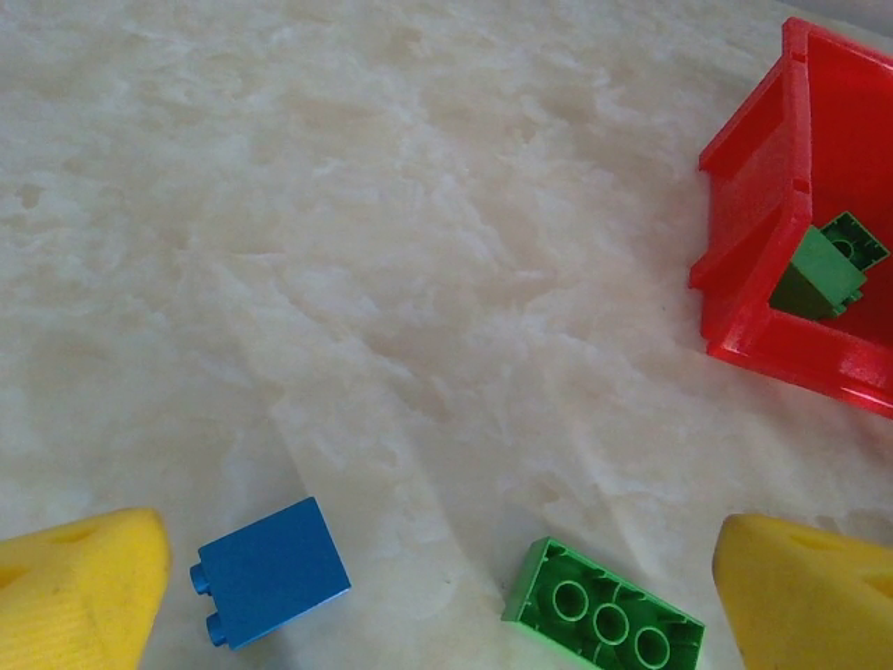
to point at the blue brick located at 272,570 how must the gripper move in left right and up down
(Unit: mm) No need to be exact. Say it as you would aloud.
left fifty-two millimetres, then down sixty-seven millimetres
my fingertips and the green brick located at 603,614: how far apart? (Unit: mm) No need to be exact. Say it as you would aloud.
one hundred thirty-four millimetres
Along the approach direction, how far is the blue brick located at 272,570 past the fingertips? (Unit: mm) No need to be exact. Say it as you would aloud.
fifty-one millimetres
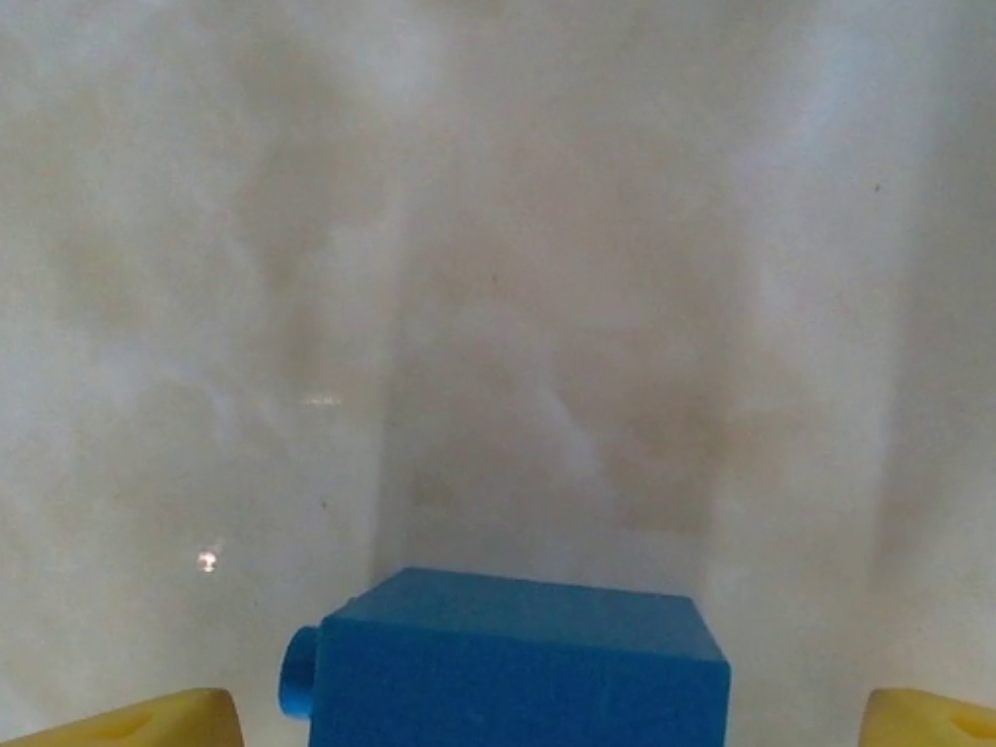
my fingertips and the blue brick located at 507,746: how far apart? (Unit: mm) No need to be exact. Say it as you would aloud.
twenty-four millimetres
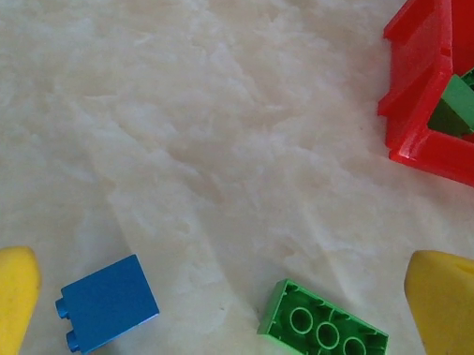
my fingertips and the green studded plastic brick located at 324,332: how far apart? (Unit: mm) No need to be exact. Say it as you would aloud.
one hundred forty-three millimetres
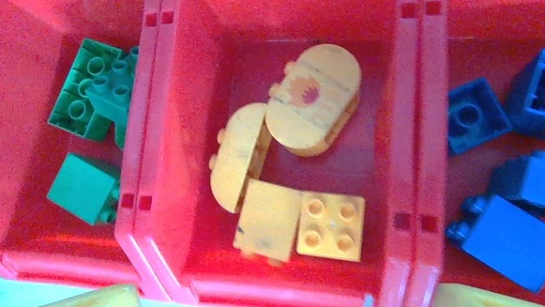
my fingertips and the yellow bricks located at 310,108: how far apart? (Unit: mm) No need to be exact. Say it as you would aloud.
one hundred twenty-eight millimetres
